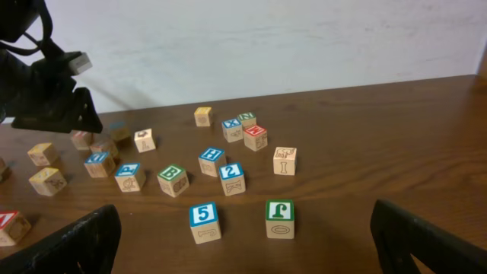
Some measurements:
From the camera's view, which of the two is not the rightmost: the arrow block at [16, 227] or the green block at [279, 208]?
the arrow block

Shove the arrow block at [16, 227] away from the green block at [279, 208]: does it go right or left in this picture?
left

